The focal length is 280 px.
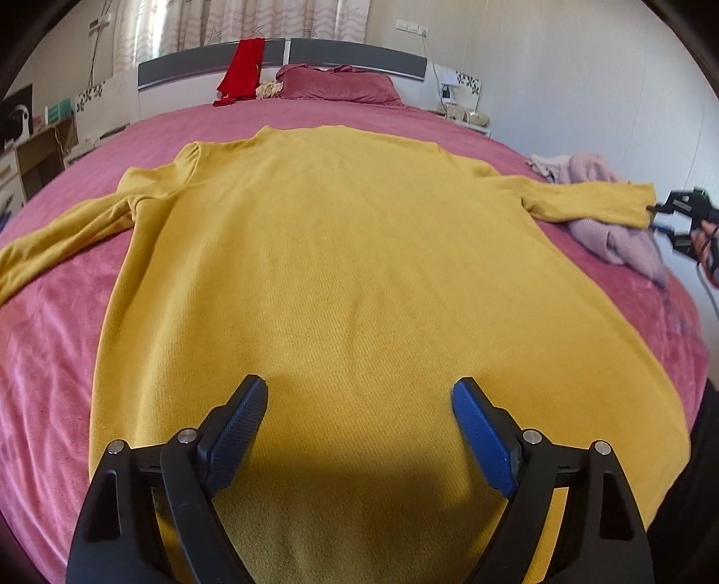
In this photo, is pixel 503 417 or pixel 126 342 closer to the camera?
pixel 503 417

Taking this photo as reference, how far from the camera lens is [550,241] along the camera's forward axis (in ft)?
0.785

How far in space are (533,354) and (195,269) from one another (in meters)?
0.198

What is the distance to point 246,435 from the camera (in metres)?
0.079

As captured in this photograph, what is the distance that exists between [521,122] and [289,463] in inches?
86.46

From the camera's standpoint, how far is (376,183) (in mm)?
250

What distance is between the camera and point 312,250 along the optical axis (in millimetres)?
168

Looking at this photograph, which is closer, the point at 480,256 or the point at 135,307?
the point at 135,307

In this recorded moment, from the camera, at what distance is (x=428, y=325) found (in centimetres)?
14.2

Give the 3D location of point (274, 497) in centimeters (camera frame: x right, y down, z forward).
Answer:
(-3.0, 6.8, 7.7)

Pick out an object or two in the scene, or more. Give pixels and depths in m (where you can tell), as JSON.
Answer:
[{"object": "dark pink pillow", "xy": [340, 82], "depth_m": 1.169}, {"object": "pink bed", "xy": [50, 342]}, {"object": "red garment", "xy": [240, 68]}, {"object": "yellow long-sleeved sweater", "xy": [351, 251], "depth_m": 0.173}]

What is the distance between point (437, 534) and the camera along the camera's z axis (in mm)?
72

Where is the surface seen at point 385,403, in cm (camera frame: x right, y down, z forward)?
(1.1, 4.0, 11.0)

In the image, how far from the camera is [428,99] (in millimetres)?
1523

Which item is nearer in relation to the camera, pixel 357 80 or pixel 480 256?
pixel 480 256

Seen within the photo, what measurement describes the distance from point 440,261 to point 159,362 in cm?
17.5

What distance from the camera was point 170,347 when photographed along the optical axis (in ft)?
0.331

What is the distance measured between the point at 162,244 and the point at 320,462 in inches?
6.44
